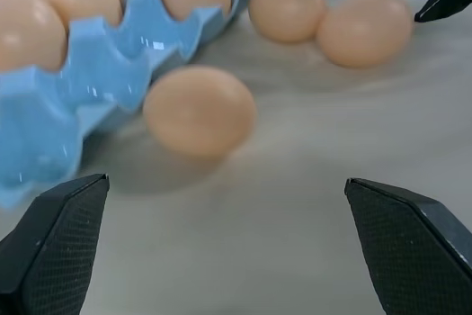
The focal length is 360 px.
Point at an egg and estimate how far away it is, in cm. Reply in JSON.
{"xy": [200, 111], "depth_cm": 14.7}
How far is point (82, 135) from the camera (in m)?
0.139
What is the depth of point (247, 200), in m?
0.147
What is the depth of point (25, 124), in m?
0.154
